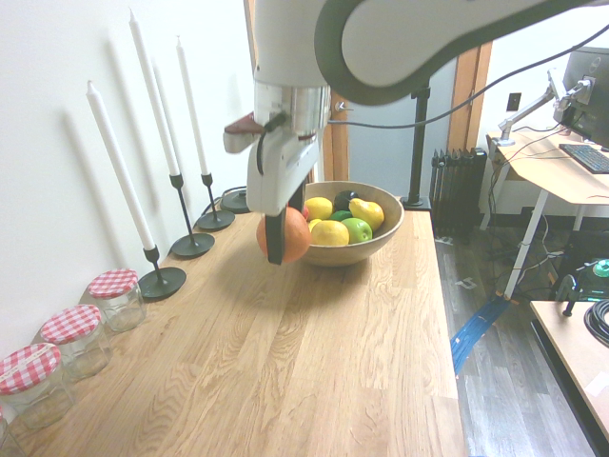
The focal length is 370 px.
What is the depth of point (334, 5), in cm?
28.3
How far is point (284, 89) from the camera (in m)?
0.385
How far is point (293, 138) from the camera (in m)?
0.404
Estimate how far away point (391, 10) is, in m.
0.267
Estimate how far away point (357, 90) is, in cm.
30.6
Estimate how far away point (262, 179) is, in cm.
37.9
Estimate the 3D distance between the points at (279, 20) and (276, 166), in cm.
13.7
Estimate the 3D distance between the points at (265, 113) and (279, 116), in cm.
2.1
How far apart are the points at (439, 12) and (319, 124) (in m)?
0.173
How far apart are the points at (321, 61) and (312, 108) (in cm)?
9.0
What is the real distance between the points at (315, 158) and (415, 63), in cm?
25.6
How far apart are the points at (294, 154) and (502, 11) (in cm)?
23.3
